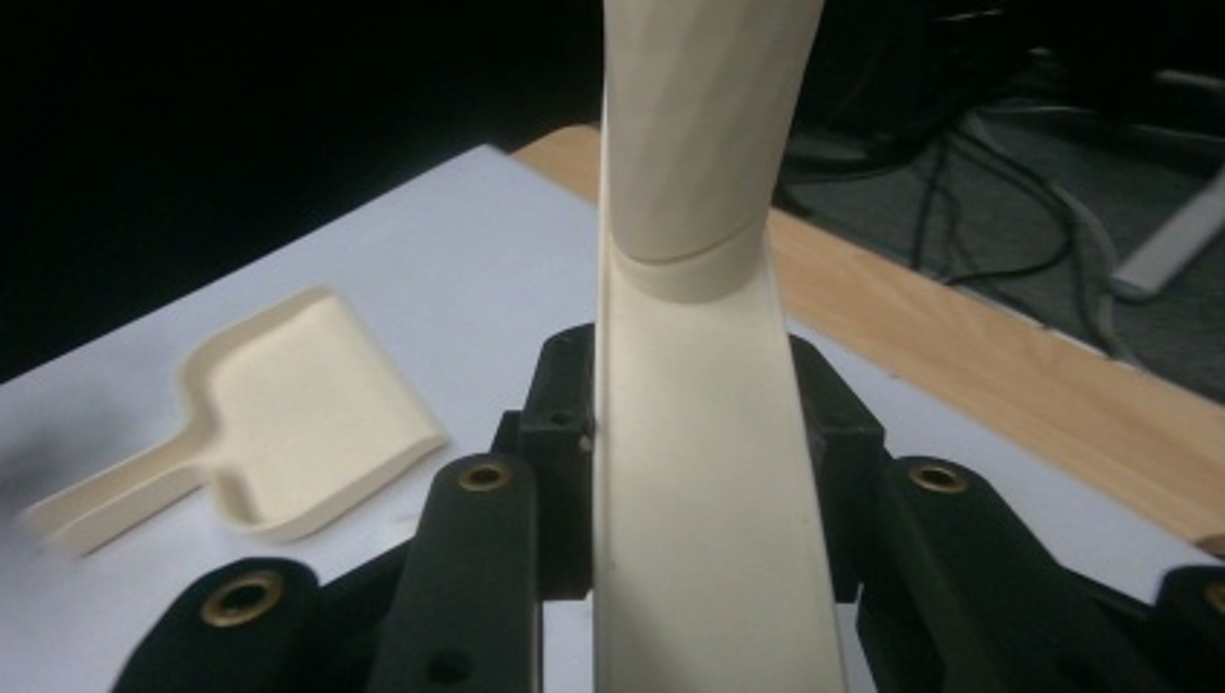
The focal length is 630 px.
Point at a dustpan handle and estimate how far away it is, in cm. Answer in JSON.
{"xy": [114, 500], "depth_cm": 30.5}
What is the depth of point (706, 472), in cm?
7.9
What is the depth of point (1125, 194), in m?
1.339
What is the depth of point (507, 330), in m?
0.378
